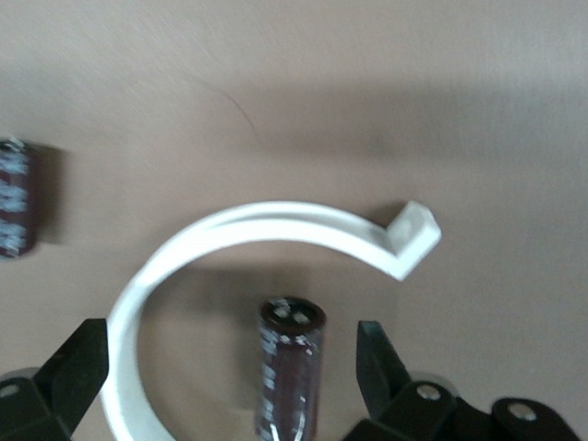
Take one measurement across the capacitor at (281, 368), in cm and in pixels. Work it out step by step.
True size ≈ 2.6 cm
Endpoints: (260, 368), (320, 370)
Size in pixels = √((320 − 260)² + (370 − 368)²) = 60 px
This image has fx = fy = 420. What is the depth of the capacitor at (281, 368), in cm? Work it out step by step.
Distance from the camera = focal length × true size ÷ size in pixels = 420 × 2.6 ÷ 60 = 18.2 cm
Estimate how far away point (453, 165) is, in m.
0.18
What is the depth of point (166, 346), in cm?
20.9
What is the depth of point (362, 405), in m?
0.21
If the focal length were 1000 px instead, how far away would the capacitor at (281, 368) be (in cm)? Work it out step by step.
Distance from the camera = focal length × true size ÷ size in pixels = 1000 × 2.6 ÷ 60 = 43.3 cm
